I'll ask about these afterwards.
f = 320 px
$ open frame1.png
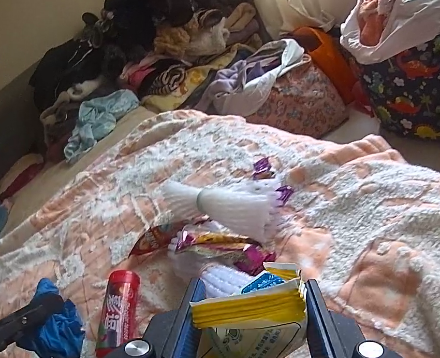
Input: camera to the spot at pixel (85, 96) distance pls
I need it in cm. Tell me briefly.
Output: It's about 155.4 cm away.
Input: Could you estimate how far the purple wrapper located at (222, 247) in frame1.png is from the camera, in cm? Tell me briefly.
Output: The purple wrapper located at (222, 247) in frame1.png sits about 24.6 cm away.
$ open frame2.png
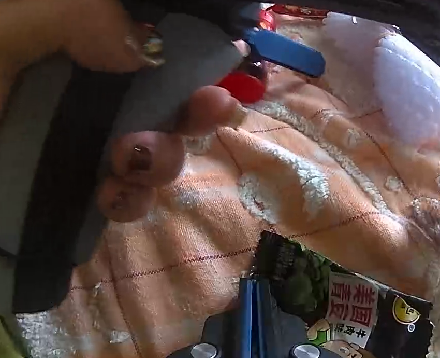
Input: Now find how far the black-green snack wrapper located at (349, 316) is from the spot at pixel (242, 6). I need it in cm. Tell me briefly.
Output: It's about 11.0 cm.
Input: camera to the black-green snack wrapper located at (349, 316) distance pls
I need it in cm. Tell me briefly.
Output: It's about 10.3 cm away.
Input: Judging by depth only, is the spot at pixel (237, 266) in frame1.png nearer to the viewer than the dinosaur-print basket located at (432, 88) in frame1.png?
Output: yes
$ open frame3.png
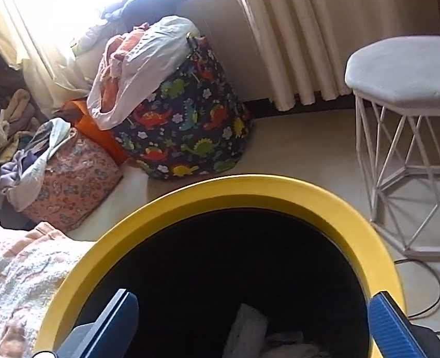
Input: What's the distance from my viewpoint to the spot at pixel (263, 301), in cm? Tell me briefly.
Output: It's about 32.3 cm away.
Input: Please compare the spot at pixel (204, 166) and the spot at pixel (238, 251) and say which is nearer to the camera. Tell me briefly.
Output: The closer one is the spot at pixel (238, 251).
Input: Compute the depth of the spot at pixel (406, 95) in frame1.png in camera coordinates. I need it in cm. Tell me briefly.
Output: That's 93.2 cm.
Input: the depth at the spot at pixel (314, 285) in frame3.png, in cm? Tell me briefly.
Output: 25.9 cm, roughly.
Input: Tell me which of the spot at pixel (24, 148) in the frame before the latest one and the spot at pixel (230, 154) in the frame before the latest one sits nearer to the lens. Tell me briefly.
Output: The spot at pixel (24, 148) in the frame before the latest one is closest.
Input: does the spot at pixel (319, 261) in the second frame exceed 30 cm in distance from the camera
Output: no
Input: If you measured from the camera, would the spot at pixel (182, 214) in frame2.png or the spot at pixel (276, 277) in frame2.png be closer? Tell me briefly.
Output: The spot at pixel (276, 277) in frame2.png is closer to the camera.
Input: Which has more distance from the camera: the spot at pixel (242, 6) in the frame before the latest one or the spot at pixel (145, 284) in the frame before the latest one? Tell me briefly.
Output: The spot at pixel (145, 284) in the frame before the latest one is farther.
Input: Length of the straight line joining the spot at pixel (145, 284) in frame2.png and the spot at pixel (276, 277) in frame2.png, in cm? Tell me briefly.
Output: I get 5.6 cm.
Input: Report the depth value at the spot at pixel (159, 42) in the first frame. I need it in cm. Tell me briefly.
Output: Roughly 158.9 cm from the viewpoint.
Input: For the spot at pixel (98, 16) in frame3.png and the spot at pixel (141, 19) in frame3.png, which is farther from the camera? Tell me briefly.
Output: The spot at pixel (98, 16) in frame3.png is farther.
